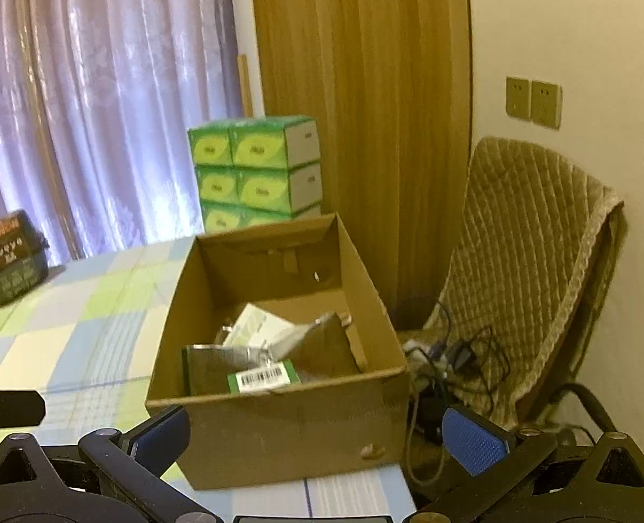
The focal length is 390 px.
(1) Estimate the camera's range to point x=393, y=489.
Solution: 30.7 cm.
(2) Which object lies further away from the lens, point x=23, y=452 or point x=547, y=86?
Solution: Point x=547, y=86.
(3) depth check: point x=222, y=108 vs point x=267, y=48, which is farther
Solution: Point x=222, y=108.
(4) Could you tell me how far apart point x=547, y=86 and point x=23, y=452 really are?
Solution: 86.1 cm.
